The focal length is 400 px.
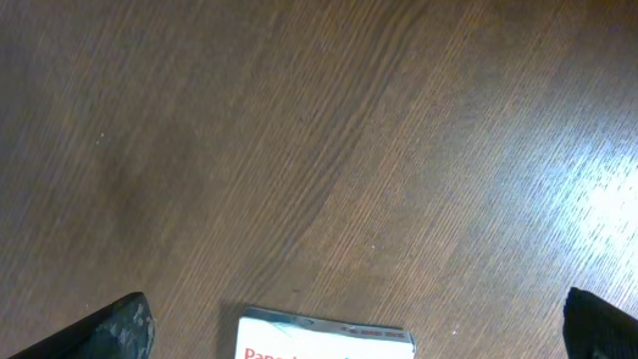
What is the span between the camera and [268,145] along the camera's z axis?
0.293 metres

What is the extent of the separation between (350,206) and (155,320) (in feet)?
0.684

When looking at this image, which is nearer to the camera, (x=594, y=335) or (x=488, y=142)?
(x=594, y=335)

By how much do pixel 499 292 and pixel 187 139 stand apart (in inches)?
10.09

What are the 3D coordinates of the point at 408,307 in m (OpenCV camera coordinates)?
(0.066, 0.094, 0.292)

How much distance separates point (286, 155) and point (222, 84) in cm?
7.0

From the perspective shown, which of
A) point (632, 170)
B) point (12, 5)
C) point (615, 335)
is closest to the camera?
point (615, 335)

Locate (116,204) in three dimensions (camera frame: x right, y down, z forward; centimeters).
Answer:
(-15.3, 1.9, 30.9)

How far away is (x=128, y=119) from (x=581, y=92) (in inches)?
12.98

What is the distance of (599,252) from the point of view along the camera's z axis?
274mm

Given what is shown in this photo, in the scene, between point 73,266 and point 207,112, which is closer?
point 207,112

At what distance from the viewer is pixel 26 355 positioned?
67mm

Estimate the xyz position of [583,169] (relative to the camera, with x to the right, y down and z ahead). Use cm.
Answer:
(19.0, -0.7, 27.0)

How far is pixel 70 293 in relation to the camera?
31.9cm

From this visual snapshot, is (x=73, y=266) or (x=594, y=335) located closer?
(x=594, y=335)

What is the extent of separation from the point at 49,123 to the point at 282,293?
218 mm

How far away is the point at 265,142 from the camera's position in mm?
293

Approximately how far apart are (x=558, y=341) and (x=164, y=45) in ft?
0.984

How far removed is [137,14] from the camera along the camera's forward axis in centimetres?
29.5

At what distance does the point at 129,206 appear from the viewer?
308 mm

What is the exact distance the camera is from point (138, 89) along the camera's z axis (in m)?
0.300

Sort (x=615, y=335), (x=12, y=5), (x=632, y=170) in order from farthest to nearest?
(x=12, y=5)
(x=632, y=170)
(x=615, y=335)

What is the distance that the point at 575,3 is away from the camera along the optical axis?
10.30 inches
